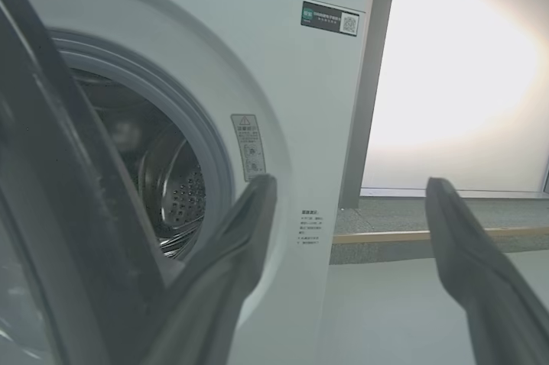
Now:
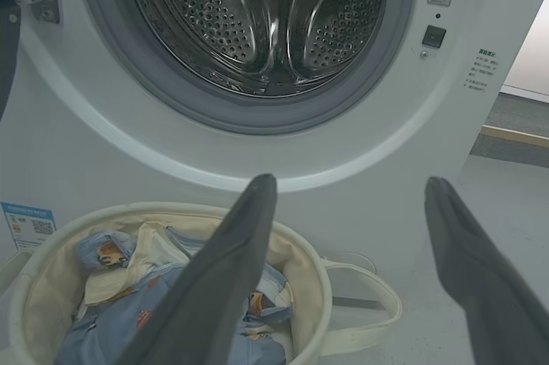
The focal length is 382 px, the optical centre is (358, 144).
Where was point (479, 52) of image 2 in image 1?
[302, 213]
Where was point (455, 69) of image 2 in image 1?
[285, 231]
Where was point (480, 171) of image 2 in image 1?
[372, 281]
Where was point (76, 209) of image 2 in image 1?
out of view
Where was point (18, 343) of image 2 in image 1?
out of view
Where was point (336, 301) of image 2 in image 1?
out of view
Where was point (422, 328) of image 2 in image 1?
out of view
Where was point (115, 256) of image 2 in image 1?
out of view
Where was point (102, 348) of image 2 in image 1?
out of view
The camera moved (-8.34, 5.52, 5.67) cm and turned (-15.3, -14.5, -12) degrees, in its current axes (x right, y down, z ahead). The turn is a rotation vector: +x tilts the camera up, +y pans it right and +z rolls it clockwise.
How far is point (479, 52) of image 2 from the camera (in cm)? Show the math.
Same point in image 1: (302, 213)
Lens distortion: small
With the camera's turn undone = (302, 213) rotated by (15.3, 14.5, 12) degrees = (397, 107)
Disparity in x = 397 - 479 = -82 px
Pixels from centre = 397 - 358 = 39 px
Depth = (focal length × move right - pixels from centre × move ahead) / disparity = (382 × (-8.34) - 39 × 5.67) / (-82) = (-3185.88 - 221.13) / (-82) = -3407.01 / (-82) = 41.5 cm
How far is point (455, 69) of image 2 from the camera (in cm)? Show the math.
Same point in image 1: (285, 231)
Lens distortion: small
With the camera's turn undone = (285, 231) rotated by (15.3, 14.5, 12) degrees = (378, 121)
Disparity in x = 378 - 455 = -77 px
Pixels from centre = 378 - 358 = 20 px
Depth = (focal length × move right - pixels from centre × move ahead) / disparity = (382 × (-8.34) - 20 × 5.67) / (-77) = (-3185.88 - 113.4) / (-77) = -3299.28 / (-77) = 42.8 cm
